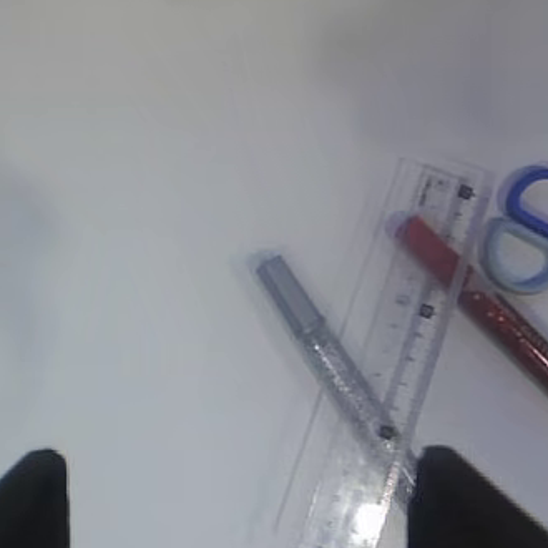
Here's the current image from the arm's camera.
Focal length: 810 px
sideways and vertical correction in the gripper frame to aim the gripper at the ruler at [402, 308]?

Right 6.8 cm and down 5.2 cm.

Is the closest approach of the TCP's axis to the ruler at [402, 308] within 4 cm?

No.

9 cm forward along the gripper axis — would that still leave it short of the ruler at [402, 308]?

Yes.

